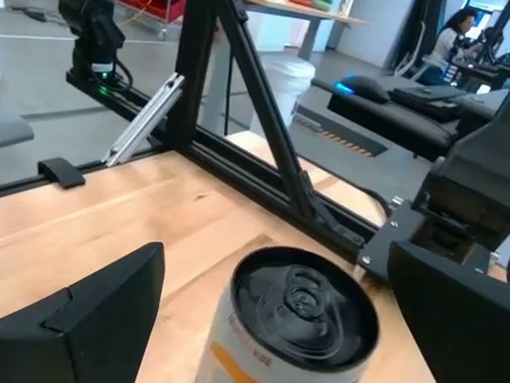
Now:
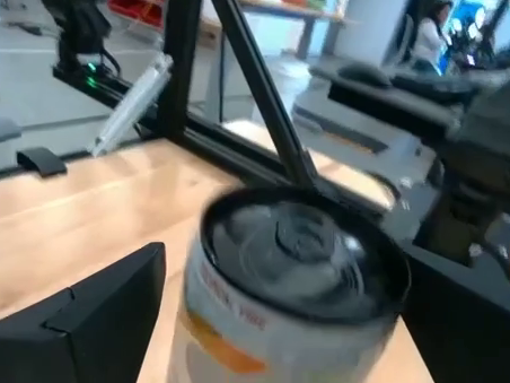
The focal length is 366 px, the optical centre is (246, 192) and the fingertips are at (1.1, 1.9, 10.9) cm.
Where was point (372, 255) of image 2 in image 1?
[354, 309]
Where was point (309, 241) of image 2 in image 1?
[308, 300]
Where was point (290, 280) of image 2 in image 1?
[291, 331]
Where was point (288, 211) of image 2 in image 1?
[294, 274]
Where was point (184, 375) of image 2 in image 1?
out of view
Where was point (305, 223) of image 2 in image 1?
[306, 284]
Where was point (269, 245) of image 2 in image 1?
[278, 303]
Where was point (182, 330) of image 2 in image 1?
[211, 357]
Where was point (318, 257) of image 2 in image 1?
[313, 313]
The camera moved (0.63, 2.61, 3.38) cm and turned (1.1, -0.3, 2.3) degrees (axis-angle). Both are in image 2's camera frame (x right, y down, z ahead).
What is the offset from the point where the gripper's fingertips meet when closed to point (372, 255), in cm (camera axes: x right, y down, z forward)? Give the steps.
Same point in image 1: (354, 309)
Lens distortion: small
Without the rotation = (354, 309) rotated by (-1.1, 0.3, -2.3) degrees = (362, 312)
Disparity in y = 312 - 255 = 57 px
Pixels from centre = 312 - 192 = 120 px
Depth = (focal length * move down - pixels from centre * move ahead) / disparity = (366 * 2.61 - 120 * 3.38) / 57 = (955.26 - 405.6) / 57 = 549.66 / 57 = 9.6 cm
Right of the camera = (x - centre x) * depth / focal length = (372 - 246) * 9.6 / 366 = 3.3 cm
Down from the camera = (y - centre y) * depth / focal length = (255 - 192) * 9.6 / 366 = 1.7 cm
From the fingertips = (right, down, depth) - fingertips = (3.3, 1.7, 9.6) - (1.1, 1.9, 10.9) = (2.2, -0.2, -1.3) cm
Would the fingertips close on that exact spot? maybe
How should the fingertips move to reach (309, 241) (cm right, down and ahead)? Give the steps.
Same point in image 1: (308, 300)
Lens distortion: small
Without the rotation = (308, 300) rotated by (-1.1, 0.3, -2.3) degrees = (315, 305)
Disparity in y = 305 - 241 = 64 px
Pixels from centre = 305 - 192 = 113 px
Depth = (focal length * move down - pixels from centre * move ahead) / disparity = (366 * 2.61 - 113 * 3.38) / 64 = (955.26 - 381.94) / 64 = 573.32 / 64 = 9.0 cm
Right of the camera = (x - centre x) * depth / focal length = (309 - 246) * 9.0 / 366 = 1.5 cm
Down from the camera = (y - centre y) * depth / focal length = (241 - 192) * 9.0 / 366 = 1.2 cm
From the fingertips = (right, down, depth) - fingertips = (1.5, 1.2, 9.0) - (1.1, 1.9, 10.9) = (0.4, -0.7, -1.9) cm
Would the fingertips close on that exact spot? maybe
